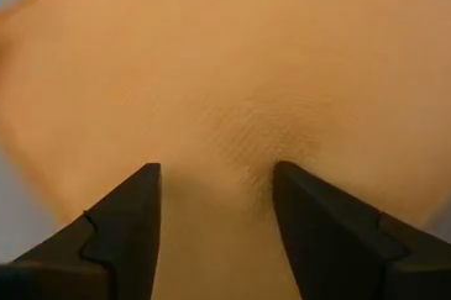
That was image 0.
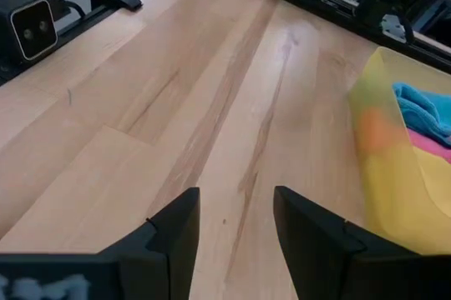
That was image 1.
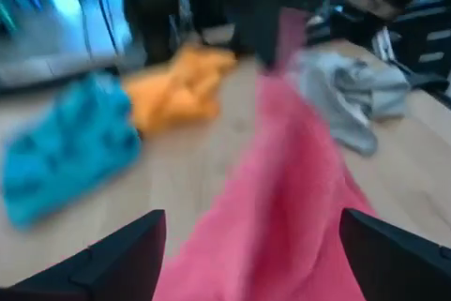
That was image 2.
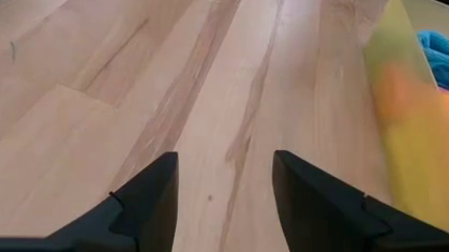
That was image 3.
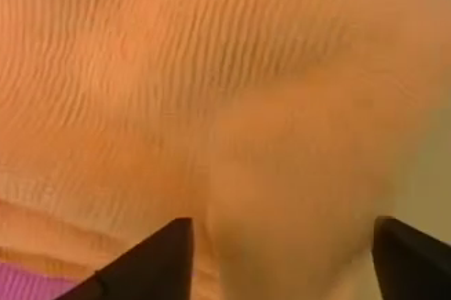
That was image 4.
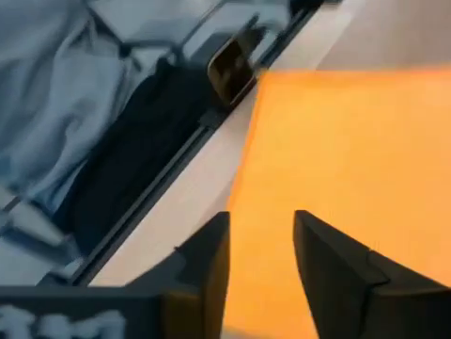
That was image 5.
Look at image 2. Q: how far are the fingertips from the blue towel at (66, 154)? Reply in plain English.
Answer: Around 13.5 inches to the blue towel at (66, 154).
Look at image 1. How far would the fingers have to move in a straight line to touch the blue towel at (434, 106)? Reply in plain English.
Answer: About 14.3 inches.
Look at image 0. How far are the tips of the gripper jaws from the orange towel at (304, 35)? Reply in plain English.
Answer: About 1.9 inches from the orange towel at (304, 35).
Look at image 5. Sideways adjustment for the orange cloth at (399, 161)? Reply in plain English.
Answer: Probably 3.7 inches to the right.
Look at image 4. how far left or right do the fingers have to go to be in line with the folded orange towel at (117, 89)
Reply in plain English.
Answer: It comes to 1.9 inches to the left.
